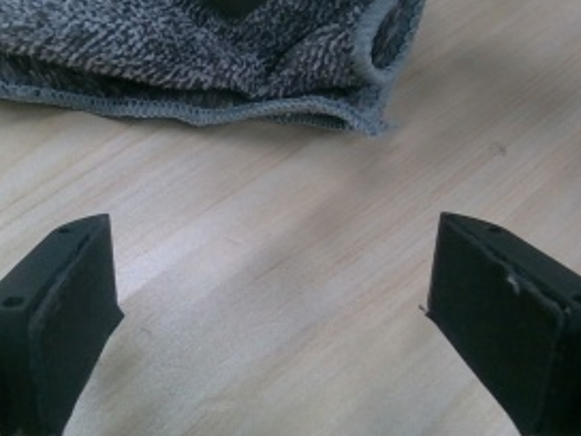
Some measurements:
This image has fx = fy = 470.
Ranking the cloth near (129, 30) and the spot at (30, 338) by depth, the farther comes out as the cloth near (129, 30).
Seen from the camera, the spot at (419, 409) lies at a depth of 134 mm.
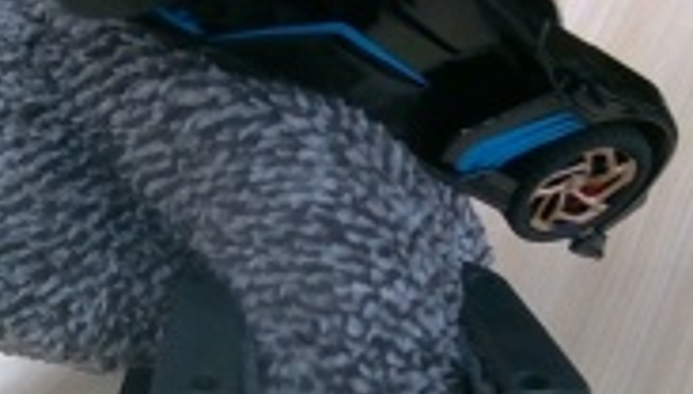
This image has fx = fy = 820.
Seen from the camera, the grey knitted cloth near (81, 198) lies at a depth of 90 mm.
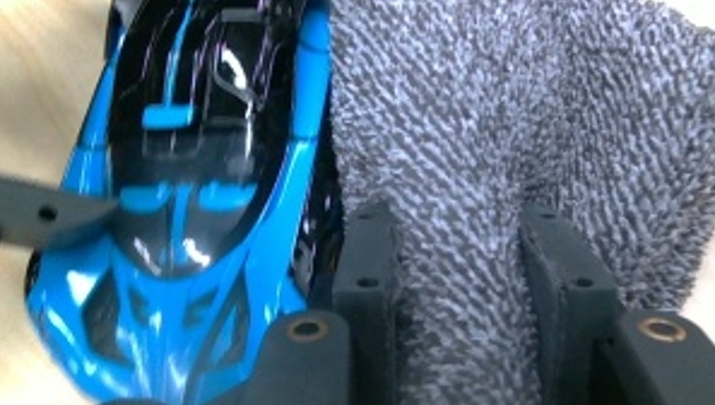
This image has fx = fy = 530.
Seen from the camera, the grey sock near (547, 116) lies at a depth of 94 mm.
